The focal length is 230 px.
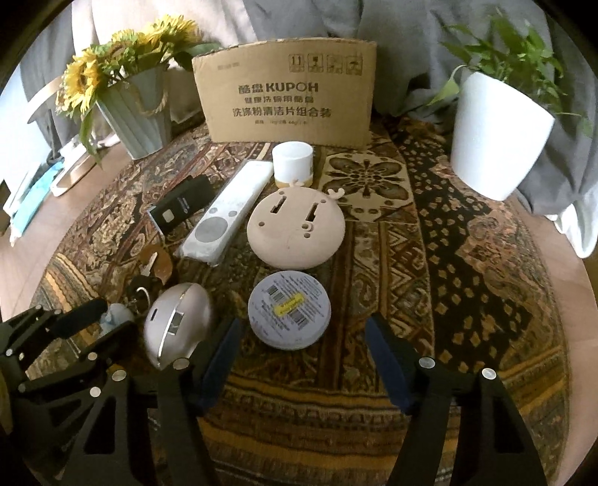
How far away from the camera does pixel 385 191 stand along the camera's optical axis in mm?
223

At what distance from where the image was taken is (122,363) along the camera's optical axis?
120 mm

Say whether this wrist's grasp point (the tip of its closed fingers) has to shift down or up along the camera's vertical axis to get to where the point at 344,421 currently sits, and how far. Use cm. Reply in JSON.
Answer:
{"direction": "down", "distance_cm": 5.6}

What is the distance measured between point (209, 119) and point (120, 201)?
17.5 centimetres

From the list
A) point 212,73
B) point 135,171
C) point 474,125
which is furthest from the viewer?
point 135,171

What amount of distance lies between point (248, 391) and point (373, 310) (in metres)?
0.10

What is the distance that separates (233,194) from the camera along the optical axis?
20.9 centimetres

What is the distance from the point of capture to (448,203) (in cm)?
21.3

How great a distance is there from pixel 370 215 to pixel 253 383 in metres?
0.17

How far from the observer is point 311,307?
0.431 feet

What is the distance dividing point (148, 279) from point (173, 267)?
0.03 m

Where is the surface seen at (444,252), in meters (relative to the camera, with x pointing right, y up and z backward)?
(0.123, 0.004, -0.174)

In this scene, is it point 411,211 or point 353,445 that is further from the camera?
point 411,211

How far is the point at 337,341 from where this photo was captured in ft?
0.44

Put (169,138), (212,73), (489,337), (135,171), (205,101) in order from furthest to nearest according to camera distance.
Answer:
(169,138) > (135,171) > (205,101) > (212,73) > (489,337)

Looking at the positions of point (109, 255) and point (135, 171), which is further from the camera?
point (135, 171)

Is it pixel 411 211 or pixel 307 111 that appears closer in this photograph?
pixel 411 211

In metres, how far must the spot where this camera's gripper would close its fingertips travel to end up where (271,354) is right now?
0.03

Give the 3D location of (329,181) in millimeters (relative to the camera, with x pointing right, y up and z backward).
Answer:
(28, 80, -235)

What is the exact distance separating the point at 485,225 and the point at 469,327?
0.13m

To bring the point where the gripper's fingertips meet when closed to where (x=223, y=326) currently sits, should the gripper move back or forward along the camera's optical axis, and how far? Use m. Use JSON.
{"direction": "back", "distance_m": 0.033}

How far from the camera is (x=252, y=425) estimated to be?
10.3cm

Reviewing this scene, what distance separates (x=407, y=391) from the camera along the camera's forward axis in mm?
63

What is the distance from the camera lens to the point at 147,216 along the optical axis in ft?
0.71

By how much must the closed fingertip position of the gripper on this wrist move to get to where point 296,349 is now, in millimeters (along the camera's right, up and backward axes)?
(-5, -20, -3)

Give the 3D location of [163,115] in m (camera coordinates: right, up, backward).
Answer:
(-0.245, 0.249, -0.295)

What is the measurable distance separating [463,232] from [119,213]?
400 mm
